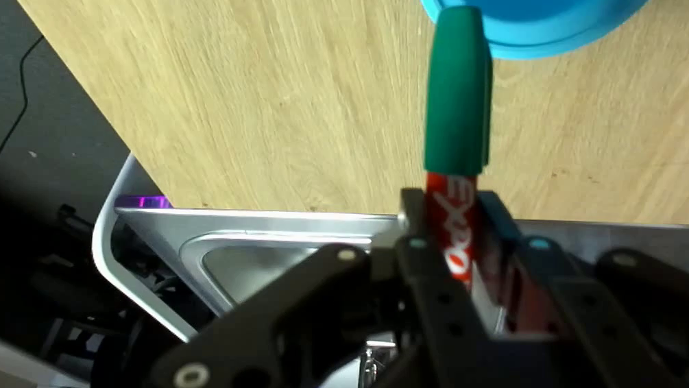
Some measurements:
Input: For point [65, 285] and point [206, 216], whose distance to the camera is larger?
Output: point [65, 285]
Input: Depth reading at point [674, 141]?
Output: 373 mm
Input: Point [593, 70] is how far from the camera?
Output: 329 mm
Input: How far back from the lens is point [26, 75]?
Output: 1614 mm
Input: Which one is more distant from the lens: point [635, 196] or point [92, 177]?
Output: point [92, 177]
